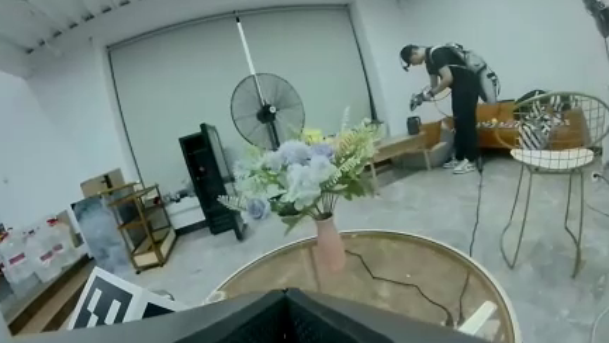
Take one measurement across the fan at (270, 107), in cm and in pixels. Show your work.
Real size ≈ 68.3 cm
Opposite edges: (235, 126), (297, 93)
Size in the image = √((297 - 235)² + (126 - 93)²) = 70 px
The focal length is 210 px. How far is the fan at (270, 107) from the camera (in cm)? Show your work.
Distance from the camera = focal length · real size / size in the image = 210 · 68.3 / 70 = 204.9 cm
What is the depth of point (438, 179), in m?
1.852
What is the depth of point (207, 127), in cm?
163.3
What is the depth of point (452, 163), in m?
1.988
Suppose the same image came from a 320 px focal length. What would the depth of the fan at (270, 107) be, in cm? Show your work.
Distance from the camera = focal length · real size / size in the image = 320 · 68.3 / 70 = 312.2 cm
